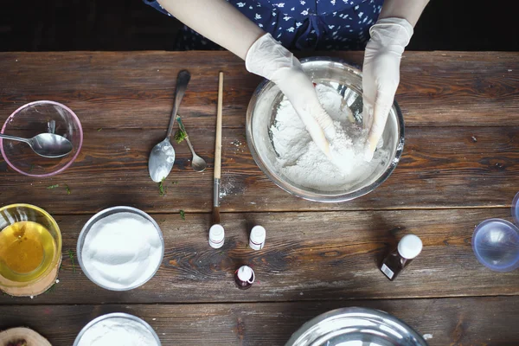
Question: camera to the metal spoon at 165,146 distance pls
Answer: Depth: 97.2 cm.

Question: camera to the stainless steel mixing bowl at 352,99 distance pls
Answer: Depth: 101.5 cm.

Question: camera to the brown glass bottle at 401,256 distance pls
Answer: Depth: 88.7 cm.

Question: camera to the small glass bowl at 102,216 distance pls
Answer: Depth: 94.4 cm.

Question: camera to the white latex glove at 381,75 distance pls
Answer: Depth: 93.5 cm.

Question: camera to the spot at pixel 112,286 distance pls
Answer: Depth: 89.4 cm.

